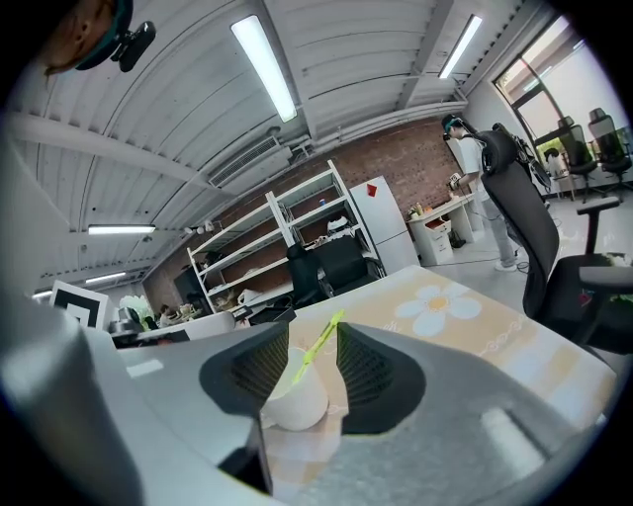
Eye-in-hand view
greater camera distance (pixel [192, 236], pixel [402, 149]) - Pixel [192, 236].
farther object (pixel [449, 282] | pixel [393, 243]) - Pixel [393, 243].
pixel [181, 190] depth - 1.73 m.
